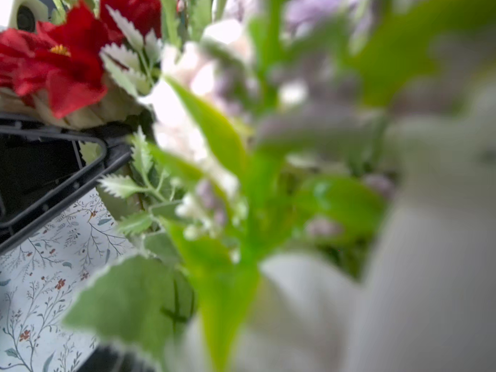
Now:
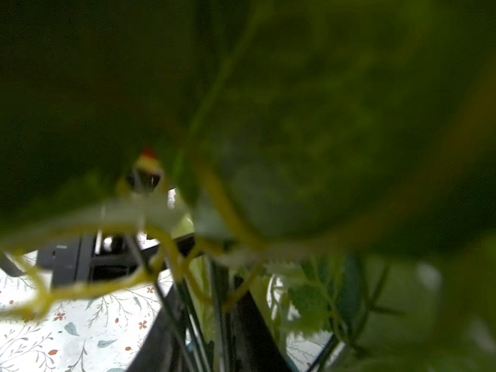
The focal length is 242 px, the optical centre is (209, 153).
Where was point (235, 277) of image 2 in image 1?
moved
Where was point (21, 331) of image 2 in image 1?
[56, 296]
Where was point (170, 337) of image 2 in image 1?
moved
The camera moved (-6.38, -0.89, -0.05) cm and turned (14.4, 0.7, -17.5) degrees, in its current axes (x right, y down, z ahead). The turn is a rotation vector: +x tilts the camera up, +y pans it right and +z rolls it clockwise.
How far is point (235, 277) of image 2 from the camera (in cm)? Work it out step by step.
Same point in image 1: it moved, so can't triangulate
Depth by eye ≈ 6.8 cm
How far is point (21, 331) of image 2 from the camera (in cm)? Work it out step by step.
Same point in image 1: (56, 296)
Lens distortion: small, but non-square pixels can throw off triangulation
Depth by eye ≈ 35.3 cm
